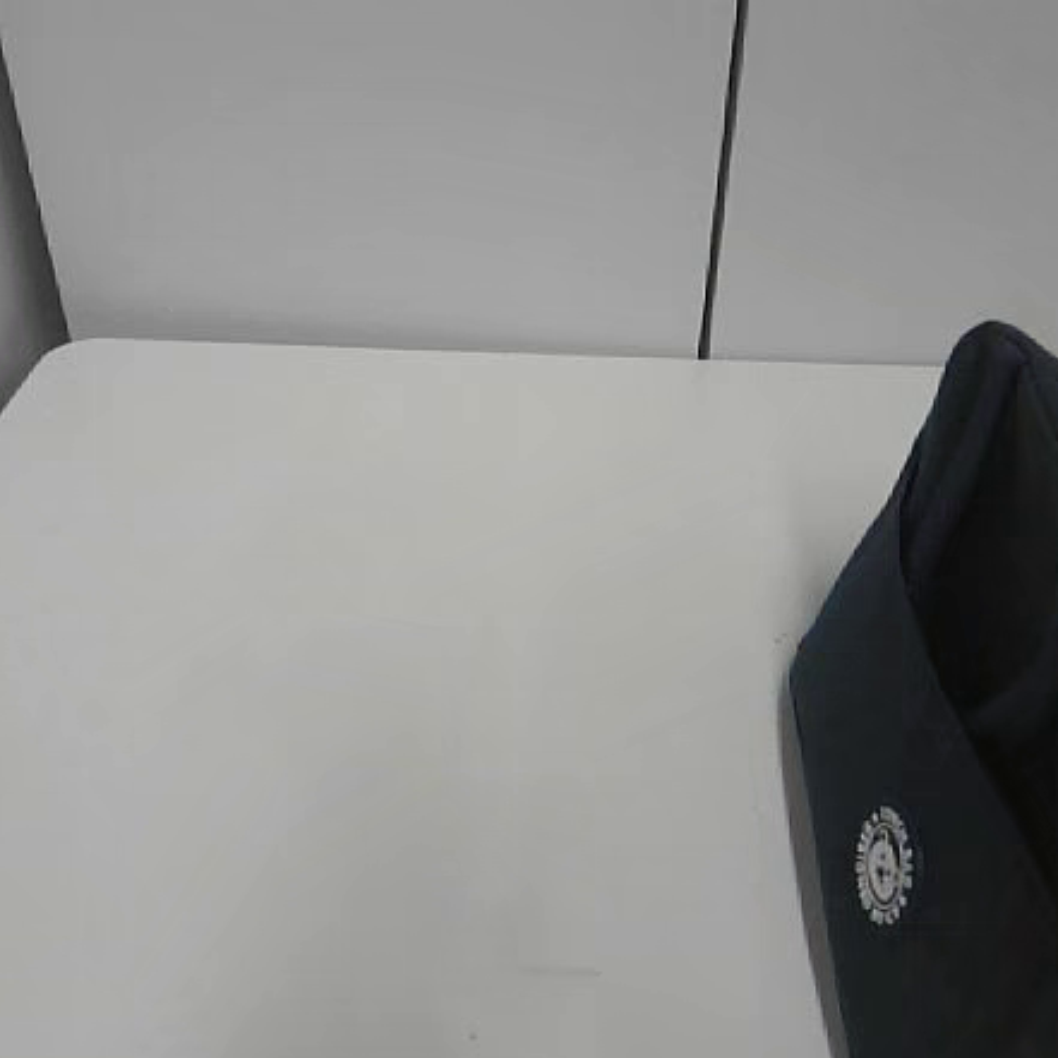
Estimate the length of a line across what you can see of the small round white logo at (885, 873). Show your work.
Physical size ≈ 3.5 cm
Endpoints: (885, 807), (885, 924)
Size in the image = 924 - 807 = 117 px
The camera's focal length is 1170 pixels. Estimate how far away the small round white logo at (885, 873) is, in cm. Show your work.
Distance = focal length * physical size / size in the image = 1170 * 3.5 / 117 = 35.0 cm
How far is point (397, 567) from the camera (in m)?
0.51
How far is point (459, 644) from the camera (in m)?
0.48
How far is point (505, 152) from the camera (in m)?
0.59
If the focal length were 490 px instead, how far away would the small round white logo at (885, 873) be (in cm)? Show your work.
Distance = focal length * physical size / size in the image = 490 * 3.5 / 117 = 14.7 cm
